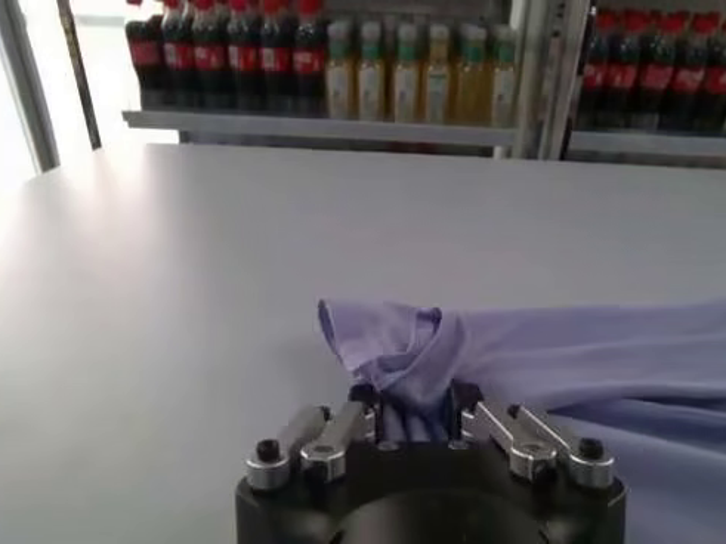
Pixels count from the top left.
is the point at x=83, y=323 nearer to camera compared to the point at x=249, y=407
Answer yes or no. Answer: no
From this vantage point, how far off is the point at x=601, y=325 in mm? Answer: 282
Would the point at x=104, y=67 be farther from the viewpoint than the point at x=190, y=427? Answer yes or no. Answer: yes
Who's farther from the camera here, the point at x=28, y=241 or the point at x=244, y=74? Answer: point at x=244, y=74
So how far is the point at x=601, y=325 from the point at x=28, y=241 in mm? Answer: 410
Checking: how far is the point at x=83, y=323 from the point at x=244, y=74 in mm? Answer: 907
